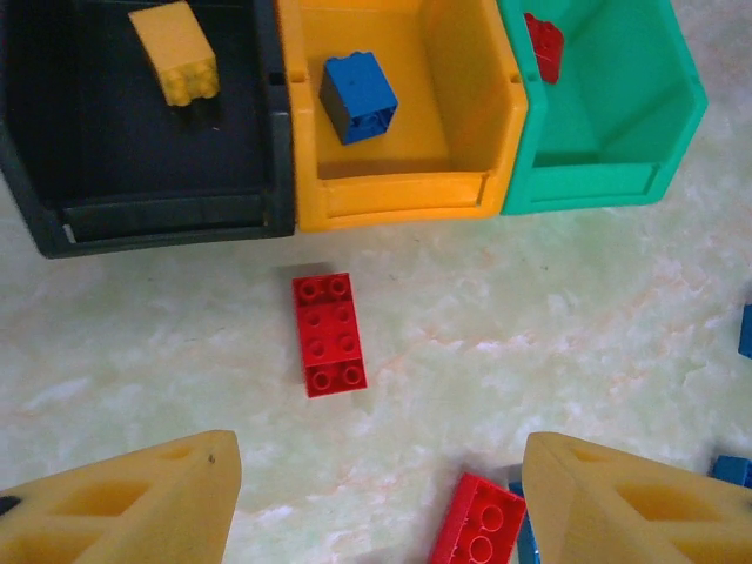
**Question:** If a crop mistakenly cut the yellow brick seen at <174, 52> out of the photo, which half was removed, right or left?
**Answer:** left

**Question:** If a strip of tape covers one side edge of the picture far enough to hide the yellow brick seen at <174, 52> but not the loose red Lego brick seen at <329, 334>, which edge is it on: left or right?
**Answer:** left

